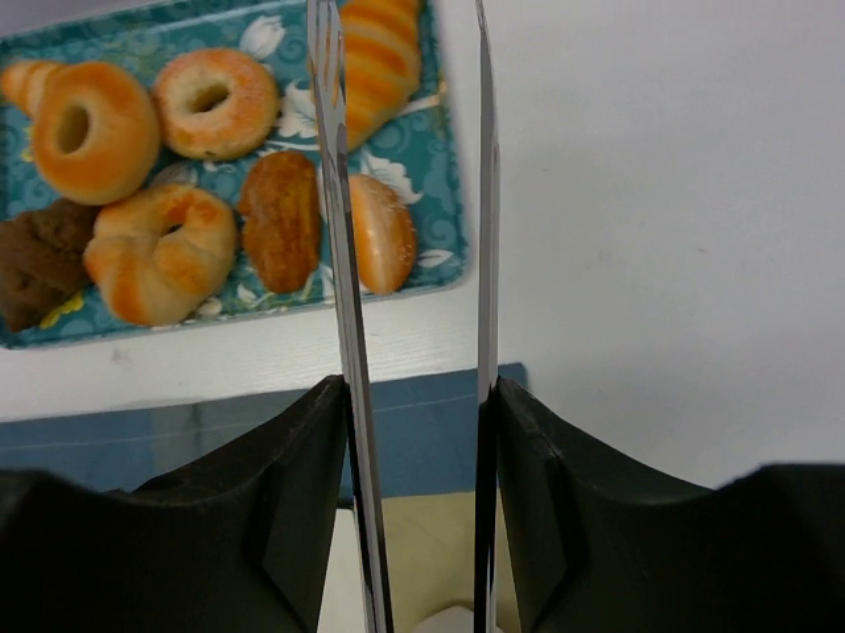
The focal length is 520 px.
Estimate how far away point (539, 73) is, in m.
0.385
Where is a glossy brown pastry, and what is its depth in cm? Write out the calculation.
Position in the image: (280, 203)
Endpoints: (272, 153), (288, 291)
Size in pixels = sqrt((288 - 272)^2 + (291 - 153)^2) = 139 px
Actual size: about 9.9 cm
Distance = focal length * actual size / size in pixels = 520 * 9.9 / 139 = 37.0 cm
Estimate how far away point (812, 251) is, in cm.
34.7
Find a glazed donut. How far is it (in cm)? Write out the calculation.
Position in the image: (215, 98)
Endpoints: (160, 118), (276, 89)
Size in pixels = sqrt((276 - 160)^2 + (118 - 89)^2) = 120 px
Actual size: about 8.6 cm
Distance = focal length * actual size / size in pixels = 520 * 8.6 / 120 = 37.3 cm
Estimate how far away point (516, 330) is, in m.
0.364
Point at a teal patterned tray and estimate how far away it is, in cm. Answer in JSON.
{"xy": [409, 154], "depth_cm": 38.5}
